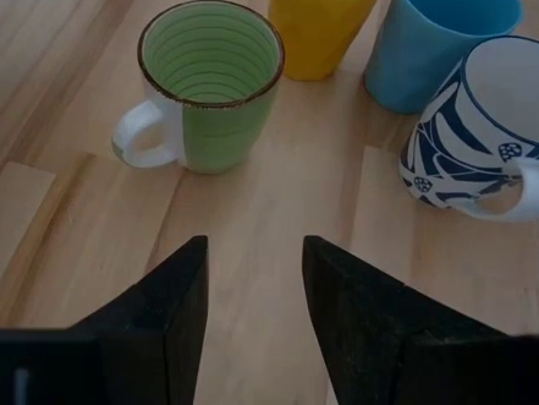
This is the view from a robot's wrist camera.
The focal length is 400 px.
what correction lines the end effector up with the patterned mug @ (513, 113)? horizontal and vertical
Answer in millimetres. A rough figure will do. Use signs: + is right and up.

+179, +14

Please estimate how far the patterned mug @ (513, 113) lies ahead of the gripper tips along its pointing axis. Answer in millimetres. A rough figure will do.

163

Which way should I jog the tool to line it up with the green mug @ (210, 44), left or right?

left

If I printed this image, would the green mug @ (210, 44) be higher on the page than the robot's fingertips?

yes

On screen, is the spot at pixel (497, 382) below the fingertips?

yes

